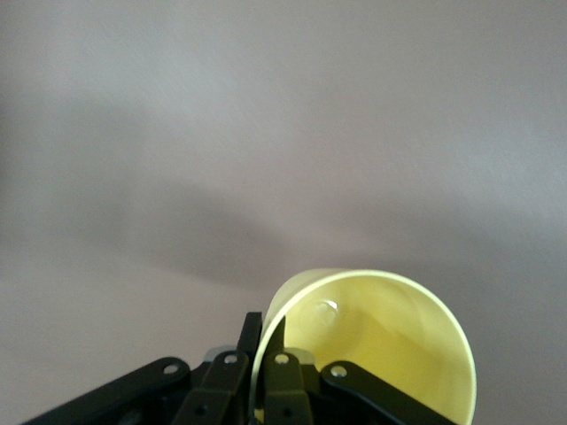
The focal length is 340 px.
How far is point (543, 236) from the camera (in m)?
0.271
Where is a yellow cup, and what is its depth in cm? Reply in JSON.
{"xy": [375, 319], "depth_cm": 19.2}
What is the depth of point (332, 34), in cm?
25.9
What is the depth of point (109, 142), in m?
0.290
